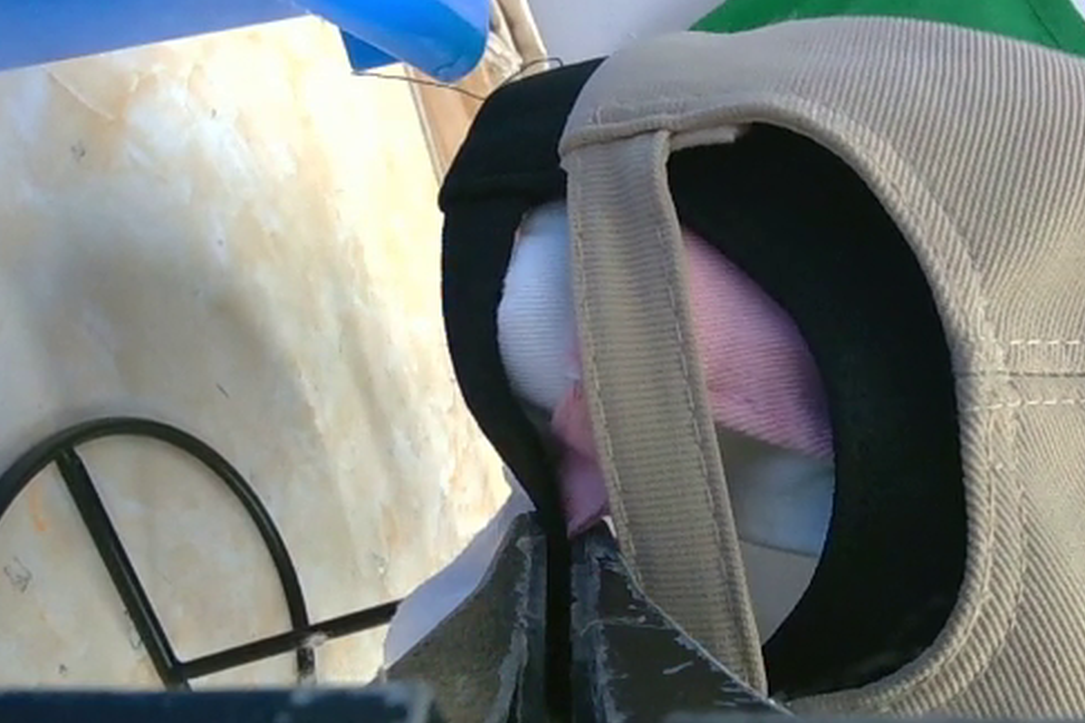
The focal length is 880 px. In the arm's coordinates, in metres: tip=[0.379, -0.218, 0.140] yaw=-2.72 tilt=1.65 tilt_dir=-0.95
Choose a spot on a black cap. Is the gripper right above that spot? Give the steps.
Black cap: at (882, 447)
Going straight down, the gripper lands at: (563, 537)
Error right in the image ~ -0.010 m (measured parallel to the ground, though from here the point appears right of the landing spot)
Error up in the image ~ -0.010 m (measured parallel to the ground, though from here the point appears above the landing spot)
Image right, in the arm's axes = (cos(yaw), sin(yaw)) = (cos(-2.72), sin(-2.72)) = (-0.912, -0.409)
Image up, in the arm's axes = (-sin(yaw), cos(yaw)) = (0.409, -0.912)
Move = error right * image right + error up * image up = -0.010 * (-0.912, -0.409) + (-0.010) * (0.409, -0.912) = (0.005, 0.013) m
Goal = tip + move = (0.379, -0.218) + (0.005, 0.013) = (0.384, -0.205) m
Length of the move = sqrt(0.005**2 + 0.013**2) = 0.014 m
Lined up (within 0.02 m)? 0.014 < 0.02, so yes
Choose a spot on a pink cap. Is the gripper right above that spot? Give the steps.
Pink cap: at (749, 362)
Going straight down, the gripper lands at: (563, 537)
Error right in the image ~ -0.024 m (measured parallel to the ground, though from here the point appears right of the landing spot)
Error up in the image ~ 0.001 m
Image right, in the arm's axes = (cos(yaw), sin(yaw)) = (cos(-2.72), sin(-2.72)) = (-0.912, -0.409)
Image up, in the arm's axes = (-sin(yaw), cos(yaw)) = (0.409, -0.912)
Move = error right * image right + error up * image up = -0.024 * (-0.912, -0.409) + 0.001 * (0.409, -0.912) = (0.022, 0.009) m
Goal = tip + move = (0.379, -0.218) + (0.022, 0.009) = (0.401, -0.209) m
Length of the move = sqrt(0.022**2 + 0.009**2) = 0.024 m
Lined up (within 0.02 m)? 0.024 >= 0.02, so no
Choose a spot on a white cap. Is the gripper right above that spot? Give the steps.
White cap: at (543, 333)
Going straight down, the gripper lands at: (563, 537)
Error right in the image ~ -0.035 m
Error up in the image ~ 0.008 m
Image right, in the arm's axes = (cos(yaw), sin(yaw)) = (cos(-2.72), sin(-2.72)) = (-0.912, -0.409)
Image up, in the arm's axes = (-sin(yaw), cos(yaw)) = (0.409, -0.912)
Move = error right * image right + error up * image up = -0.035 * (-0.912, -0.409) + 0.008 * (0.409, -0.912) = (0.035, 0.007) m
Goal = tip + move = (0.379, -0.218) + (0.035, 0.007) = (0.414, -0.211) m
Length of the move = sqrt(0.035**2 + 0.007**2) = 0.036 m
Lined up (within 0.02 m)? 0.036 >= 0.02, so no
